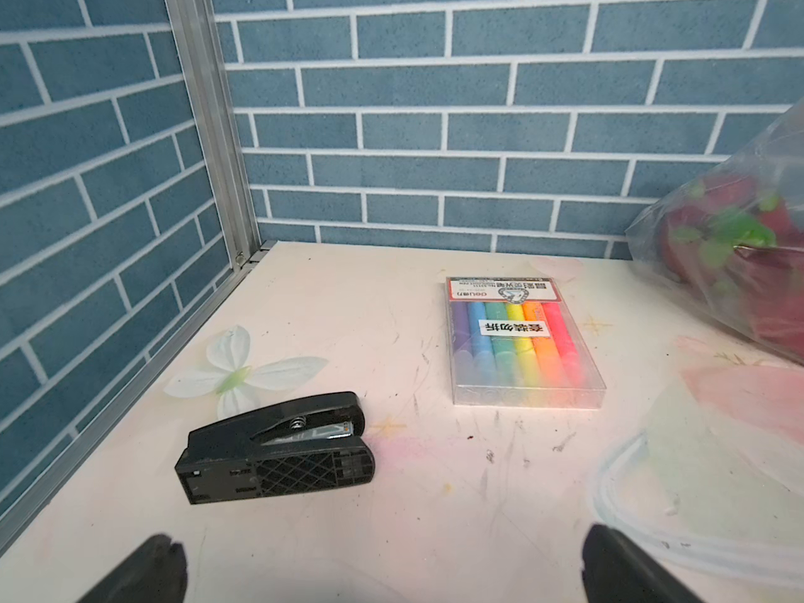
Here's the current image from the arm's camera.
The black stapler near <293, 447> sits 9.1 inches from the camera.
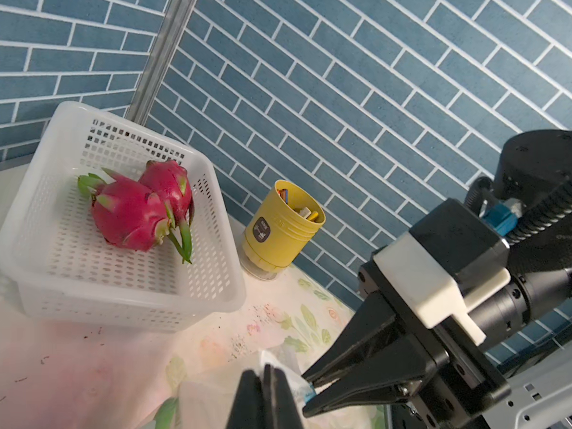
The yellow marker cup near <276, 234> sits 22.5 inches from the camera.
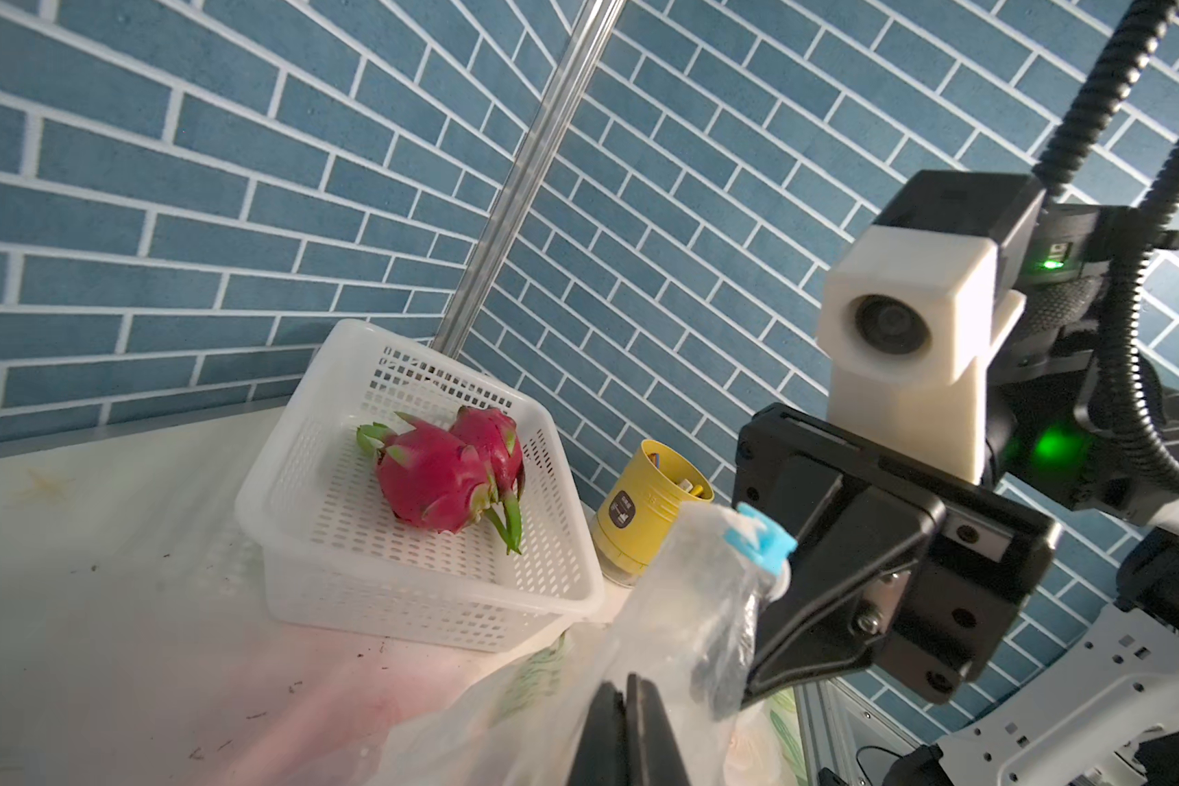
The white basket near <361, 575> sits 10.9 inches from the camera.
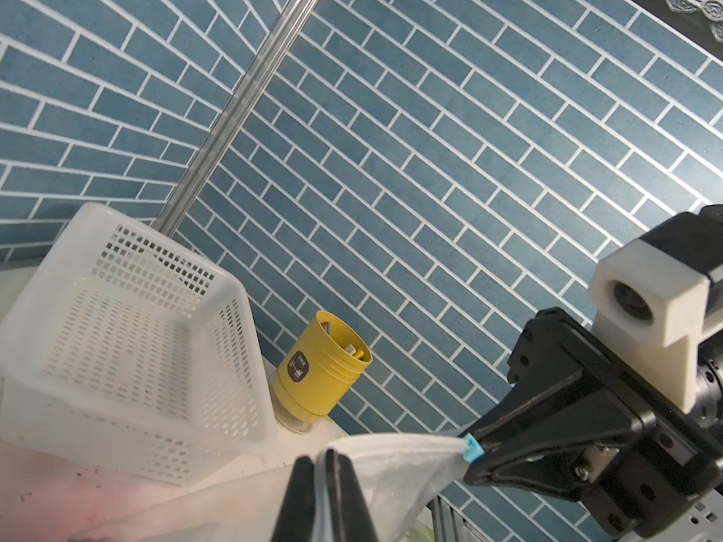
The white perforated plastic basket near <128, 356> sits 19.8 inches from the camera.
